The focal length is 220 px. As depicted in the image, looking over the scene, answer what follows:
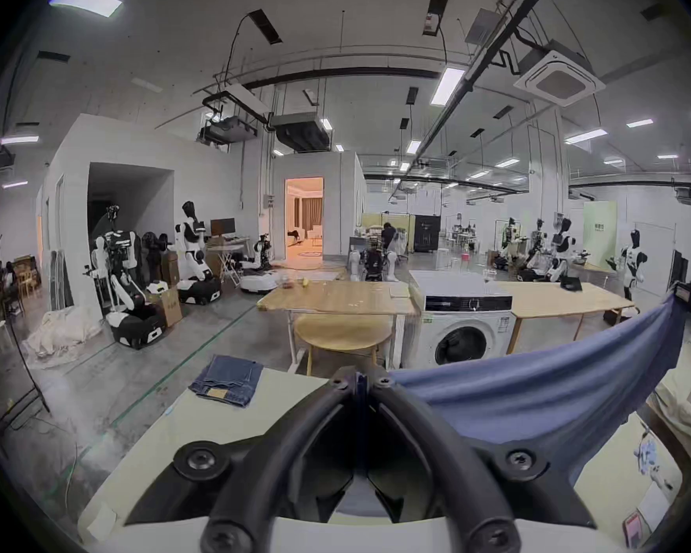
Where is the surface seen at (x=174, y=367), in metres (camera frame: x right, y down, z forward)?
(-1.600, 0.851, 1.589)

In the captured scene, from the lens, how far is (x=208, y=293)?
2.960m

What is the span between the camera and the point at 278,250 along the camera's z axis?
632.0 cm

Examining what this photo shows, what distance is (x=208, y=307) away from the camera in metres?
2.923

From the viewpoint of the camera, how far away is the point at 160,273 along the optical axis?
328.9cm

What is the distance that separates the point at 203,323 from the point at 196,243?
1.300m

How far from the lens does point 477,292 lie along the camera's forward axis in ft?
3.773

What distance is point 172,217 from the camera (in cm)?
347.4

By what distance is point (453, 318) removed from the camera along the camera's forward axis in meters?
1.151

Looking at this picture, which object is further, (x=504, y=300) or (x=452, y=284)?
(x=452, y=284)

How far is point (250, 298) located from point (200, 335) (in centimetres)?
126.5

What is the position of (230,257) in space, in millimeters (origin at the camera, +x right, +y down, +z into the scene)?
(-2193, -351, 3894)

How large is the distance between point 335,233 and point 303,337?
4794 mm

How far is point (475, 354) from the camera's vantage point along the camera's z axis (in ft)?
4.077

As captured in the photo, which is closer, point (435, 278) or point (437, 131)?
point (435, 278)

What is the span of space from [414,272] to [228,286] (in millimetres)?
3514

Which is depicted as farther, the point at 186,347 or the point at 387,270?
the point at 387,270

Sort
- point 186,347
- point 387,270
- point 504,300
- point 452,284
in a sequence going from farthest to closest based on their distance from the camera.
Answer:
point 387,270 → point 186,347 → point 452,284 → point 504,300

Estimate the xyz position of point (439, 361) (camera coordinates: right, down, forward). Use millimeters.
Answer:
(585, 540, 1267)

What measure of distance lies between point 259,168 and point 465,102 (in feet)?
21.179

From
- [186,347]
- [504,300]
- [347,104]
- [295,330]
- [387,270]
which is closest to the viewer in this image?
[504,300]

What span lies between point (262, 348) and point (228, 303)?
4.654 ft

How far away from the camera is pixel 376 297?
144.6 cm
